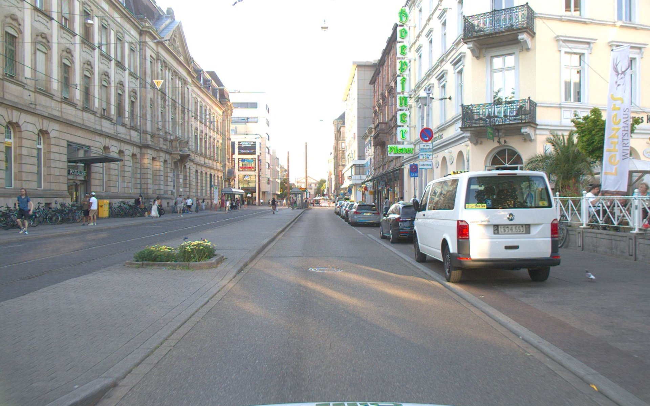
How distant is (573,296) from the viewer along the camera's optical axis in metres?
8.24

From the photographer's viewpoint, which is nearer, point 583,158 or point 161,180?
point 583,158

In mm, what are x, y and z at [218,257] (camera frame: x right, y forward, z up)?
(-2500, 12268, -1249)

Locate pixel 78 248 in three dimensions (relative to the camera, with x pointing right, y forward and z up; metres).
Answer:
(-7.25, 15.73, -1.34)

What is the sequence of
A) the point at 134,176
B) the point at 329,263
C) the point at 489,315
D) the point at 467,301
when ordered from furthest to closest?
the point at 134,176 → the point at 329,263 → the point at 467,301 → the point at 489,315

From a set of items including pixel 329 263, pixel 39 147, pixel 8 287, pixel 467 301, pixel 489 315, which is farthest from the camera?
pixel 39 147

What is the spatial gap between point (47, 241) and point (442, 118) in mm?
21866

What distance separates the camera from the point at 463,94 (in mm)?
27045

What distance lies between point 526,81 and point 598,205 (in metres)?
10.5

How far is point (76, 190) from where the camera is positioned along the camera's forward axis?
42.0 metres

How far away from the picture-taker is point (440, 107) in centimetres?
3204

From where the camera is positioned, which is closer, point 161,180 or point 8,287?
point 8,287

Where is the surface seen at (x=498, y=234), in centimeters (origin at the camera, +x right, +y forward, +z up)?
(287, 934, -57)

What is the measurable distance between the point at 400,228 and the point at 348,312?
38.3 feet

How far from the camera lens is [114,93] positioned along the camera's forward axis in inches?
1809

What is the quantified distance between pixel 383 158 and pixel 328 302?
2025 inches

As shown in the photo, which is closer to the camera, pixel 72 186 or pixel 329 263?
pixel 329 263

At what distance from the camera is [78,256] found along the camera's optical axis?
13.6 m

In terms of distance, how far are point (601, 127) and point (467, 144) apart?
10984 mm

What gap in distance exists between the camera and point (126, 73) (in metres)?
48.6

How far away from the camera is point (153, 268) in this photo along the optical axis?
36.4 feet

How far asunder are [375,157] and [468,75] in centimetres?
4083

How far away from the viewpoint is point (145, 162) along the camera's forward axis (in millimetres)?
52426
